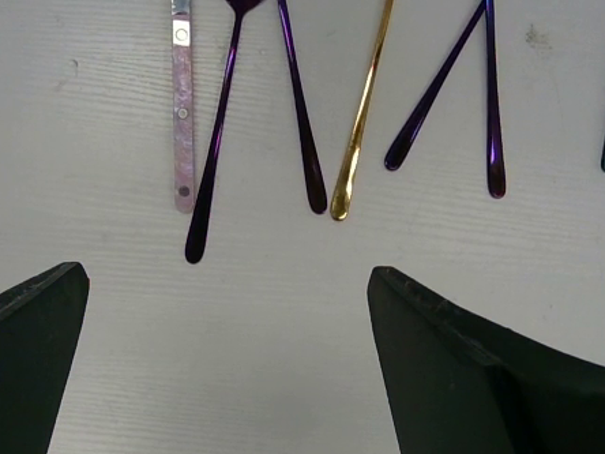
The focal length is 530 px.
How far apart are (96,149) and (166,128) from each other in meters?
0.044

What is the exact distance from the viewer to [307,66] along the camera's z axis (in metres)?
0.325

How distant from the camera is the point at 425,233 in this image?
13.47 inches

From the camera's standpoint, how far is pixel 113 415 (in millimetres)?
316

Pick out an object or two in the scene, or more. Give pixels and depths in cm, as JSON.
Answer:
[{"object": "pink-handled silver spoon", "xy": [181, 85], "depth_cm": 30.9}, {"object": "gold spoon", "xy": [375, 57], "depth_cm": 33.0}, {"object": "purple spoon", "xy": [225, 85], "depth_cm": 31.5}, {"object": "crossed purple fork", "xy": [489, 57], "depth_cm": 34.2}]

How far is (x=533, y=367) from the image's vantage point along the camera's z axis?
0.267 ft

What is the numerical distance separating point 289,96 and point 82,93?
12.4 cm

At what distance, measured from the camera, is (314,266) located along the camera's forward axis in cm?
33.2

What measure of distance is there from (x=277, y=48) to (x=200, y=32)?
0.154 feet

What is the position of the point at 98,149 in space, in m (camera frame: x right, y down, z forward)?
(-0.122, -0.046, 0.307)

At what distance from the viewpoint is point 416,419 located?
0.116 meters

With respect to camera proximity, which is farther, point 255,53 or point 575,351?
point 575,351

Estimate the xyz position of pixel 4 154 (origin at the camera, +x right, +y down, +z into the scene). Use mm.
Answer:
(-176, -43, 298)

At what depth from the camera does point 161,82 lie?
0.311m

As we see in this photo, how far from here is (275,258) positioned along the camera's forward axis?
0.327m

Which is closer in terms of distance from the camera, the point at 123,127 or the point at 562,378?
the point at 562,378

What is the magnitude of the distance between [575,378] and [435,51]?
0.970ft
